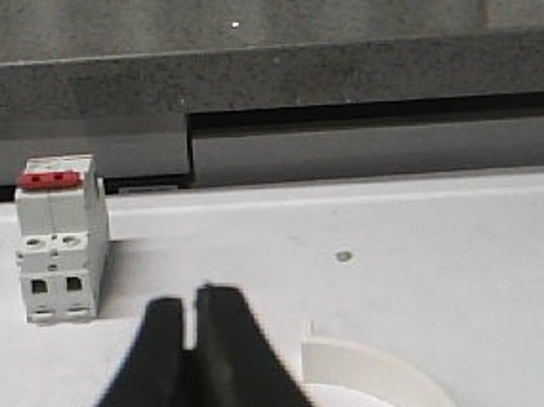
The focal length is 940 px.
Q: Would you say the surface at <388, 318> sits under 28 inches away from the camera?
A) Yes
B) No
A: A
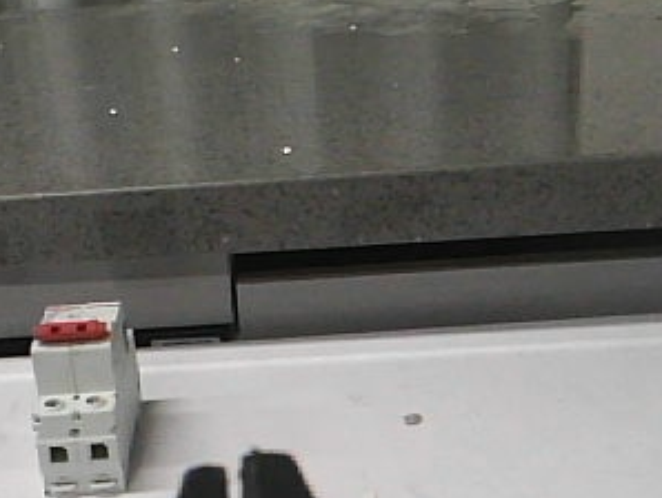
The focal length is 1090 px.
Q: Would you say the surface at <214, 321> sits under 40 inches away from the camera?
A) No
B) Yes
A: B
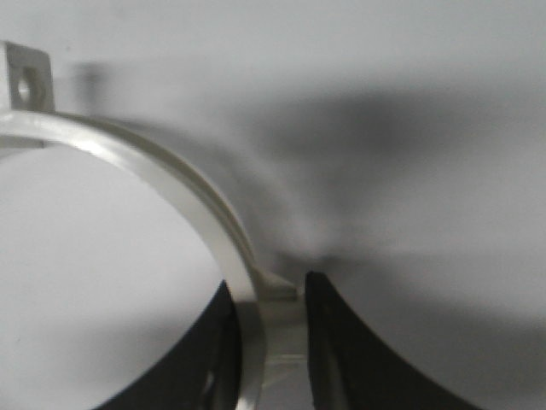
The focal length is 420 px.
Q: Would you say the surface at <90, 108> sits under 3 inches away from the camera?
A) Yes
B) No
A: B
